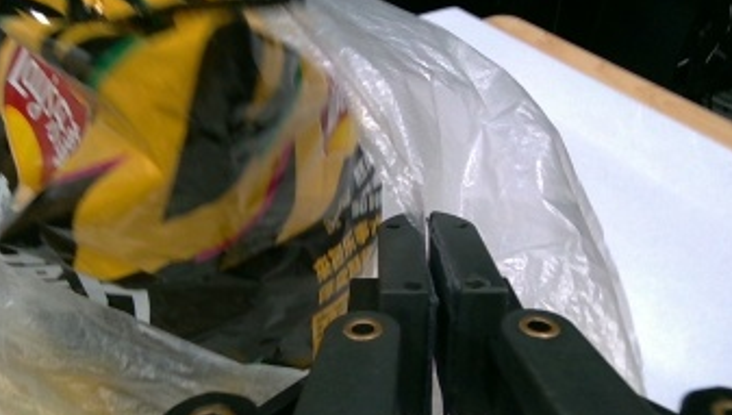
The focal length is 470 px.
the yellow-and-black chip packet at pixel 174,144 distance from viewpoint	8 cm
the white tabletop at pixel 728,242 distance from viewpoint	26 cm
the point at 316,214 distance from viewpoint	12 cm
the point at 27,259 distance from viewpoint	9 cm
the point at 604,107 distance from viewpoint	37 cm
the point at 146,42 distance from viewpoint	7 cm
